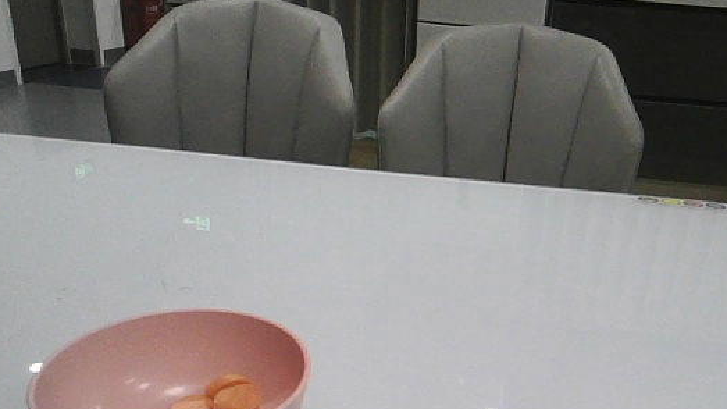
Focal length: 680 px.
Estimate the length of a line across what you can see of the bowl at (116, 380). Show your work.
Real span ≈ 12.3 cm
Opposite edges: (28, 406), (300, 406)
Apparent span = 300 - 28 = 272 px
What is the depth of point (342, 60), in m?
1.307
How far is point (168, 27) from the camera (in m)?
1.328
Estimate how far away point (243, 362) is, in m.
0.415
